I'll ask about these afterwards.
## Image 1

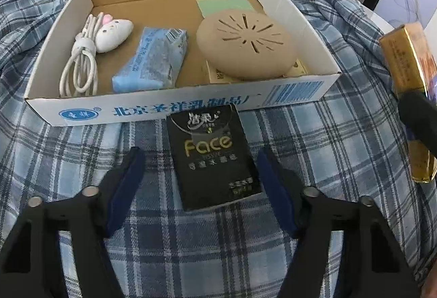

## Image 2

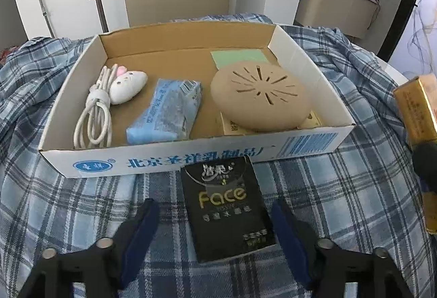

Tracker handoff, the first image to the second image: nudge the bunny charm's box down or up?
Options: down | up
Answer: down
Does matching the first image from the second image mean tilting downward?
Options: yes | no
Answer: yes
